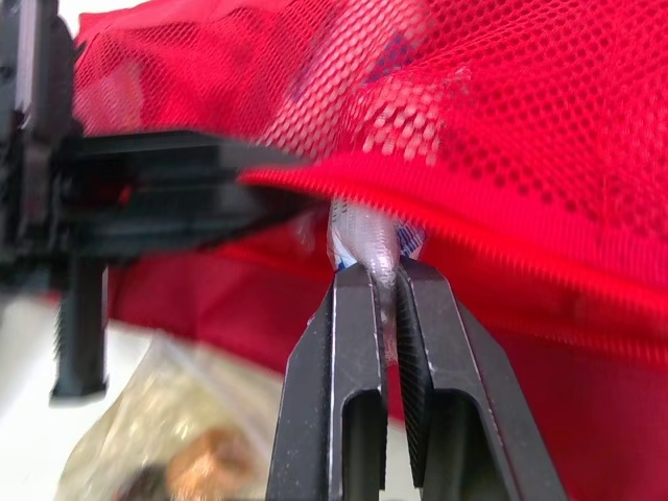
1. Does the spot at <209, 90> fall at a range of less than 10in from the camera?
Yes.
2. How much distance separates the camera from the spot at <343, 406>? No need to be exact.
2in.
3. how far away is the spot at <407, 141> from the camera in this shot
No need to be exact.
3in.
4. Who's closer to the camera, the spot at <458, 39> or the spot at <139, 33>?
The spot at <458, 39>.
